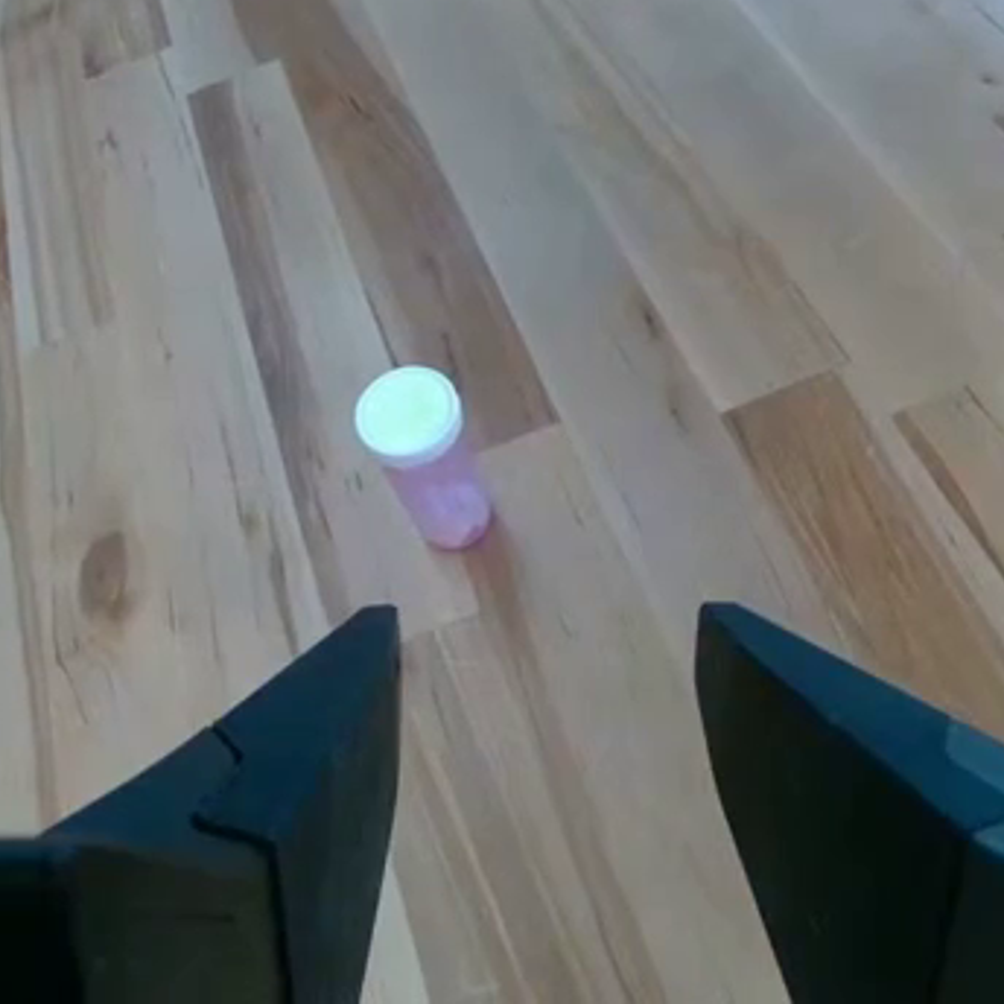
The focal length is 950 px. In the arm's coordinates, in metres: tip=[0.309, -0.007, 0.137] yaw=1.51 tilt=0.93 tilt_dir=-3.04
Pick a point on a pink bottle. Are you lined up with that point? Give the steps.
Pink bottle: pixel (410, 453)
Spot straight below the gripper: (641, 866)
Error right in the image: about -0.044 m
Error up in the image: about 0.086 m
Image right, in the arm's axes = (cos(yaw), sin(yaw)) = (cos(1.51), sin(1.51)) = (0.061, 0.998)
Image up, in the arm's axes = (-sin(yaw), cos(yaw)) = (-0.998, 0.061)
Move = error right * image right + error up * image up = -0.044 * (0.061, 0.998) + 0.086 * (-0.998, 0.061) = (-0.089, -0.039) m
New position = tip + move = (0.309, -0.007) + (-0.089, -0.039) = (0.220, -0.046) m
Length of the move = sqrt((-0.089)^2 + (-0.039)^2) = 0.097 m
Lined up (within 0.02 m)? 0.097 >= 0.02, so no
